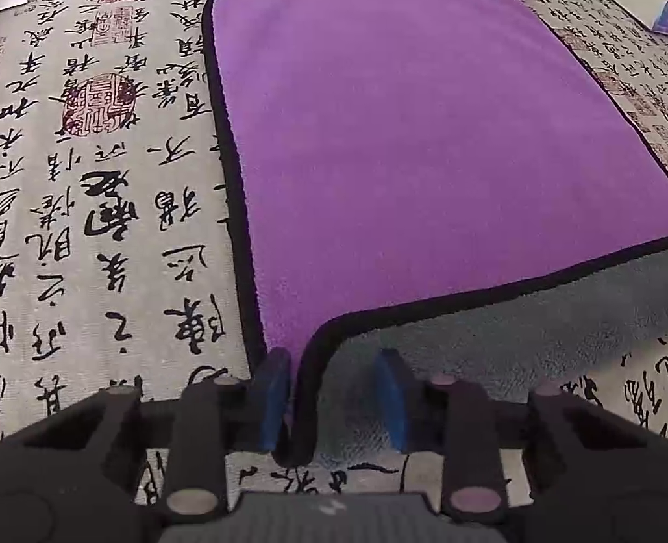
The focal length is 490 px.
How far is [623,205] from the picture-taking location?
0.824ft

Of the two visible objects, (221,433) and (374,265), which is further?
(374,265)

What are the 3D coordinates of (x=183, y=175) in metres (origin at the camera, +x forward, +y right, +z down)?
(0.221, -0.072, -0.045)

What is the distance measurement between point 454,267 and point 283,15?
21.2 cm

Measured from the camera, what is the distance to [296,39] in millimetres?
284

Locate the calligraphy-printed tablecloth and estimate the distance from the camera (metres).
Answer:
[14,199], 0.198 metres

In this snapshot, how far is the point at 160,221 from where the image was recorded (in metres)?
0.206

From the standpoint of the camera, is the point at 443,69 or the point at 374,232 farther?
the point at 443,69

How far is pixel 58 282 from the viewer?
183mm

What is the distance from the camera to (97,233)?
0.645ft

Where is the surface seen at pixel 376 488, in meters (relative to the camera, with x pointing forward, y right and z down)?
(0.160, 0.015, 0.077)

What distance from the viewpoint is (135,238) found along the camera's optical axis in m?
0.199

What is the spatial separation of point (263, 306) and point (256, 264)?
19 millimetres

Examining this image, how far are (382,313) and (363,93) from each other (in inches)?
5.76

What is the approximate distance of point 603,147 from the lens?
0.277 m

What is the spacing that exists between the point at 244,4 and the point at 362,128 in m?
0.146

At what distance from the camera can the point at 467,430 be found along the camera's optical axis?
0.265 ft

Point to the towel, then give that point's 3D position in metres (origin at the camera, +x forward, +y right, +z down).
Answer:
(404, 114), at (0.259, 0.039, -0.087)

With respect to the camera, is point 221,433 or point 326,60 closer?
point 221,433
